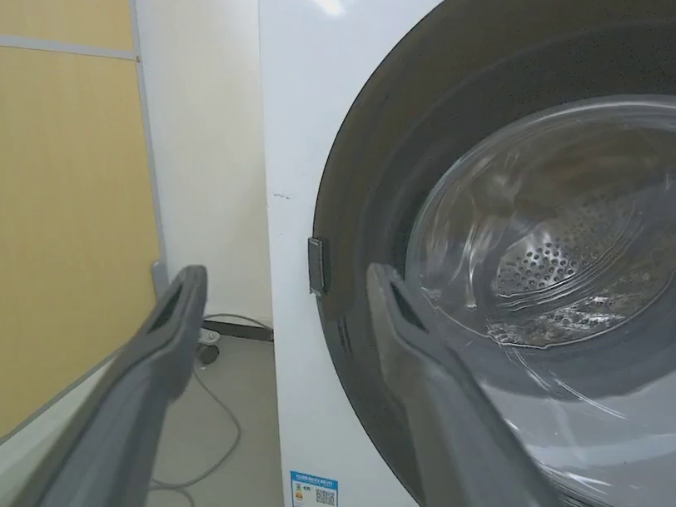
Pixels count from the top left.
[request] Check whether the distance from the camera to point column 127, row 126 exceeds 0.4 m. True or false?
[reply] true
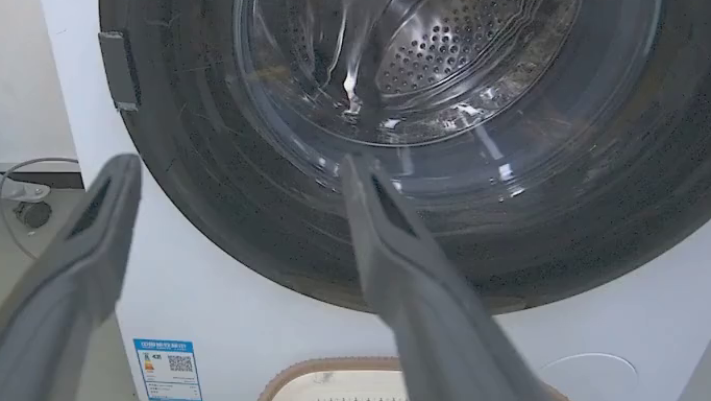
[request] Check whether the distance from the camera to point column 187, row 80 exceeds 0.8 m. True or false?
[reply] false
